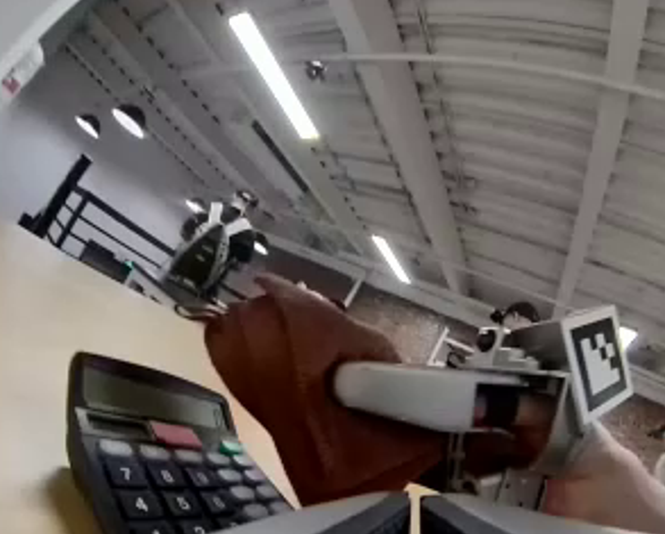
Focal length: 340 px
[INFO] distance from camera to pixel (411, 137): 2.92 m
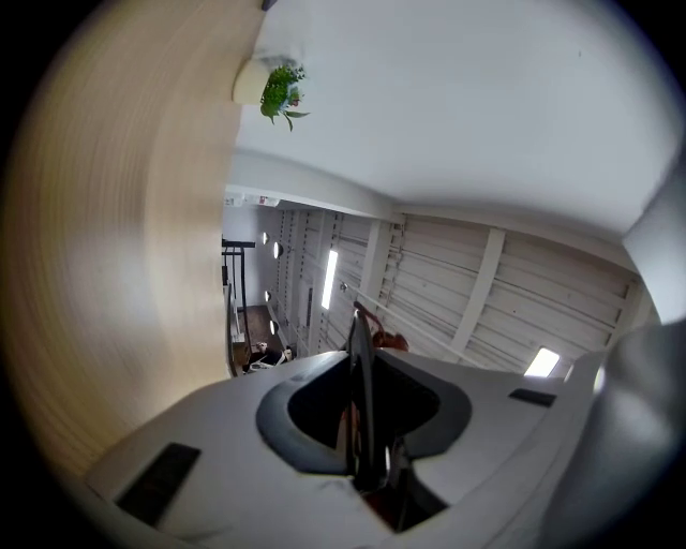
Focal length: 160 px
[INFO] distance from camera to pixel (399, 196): 1.72 m
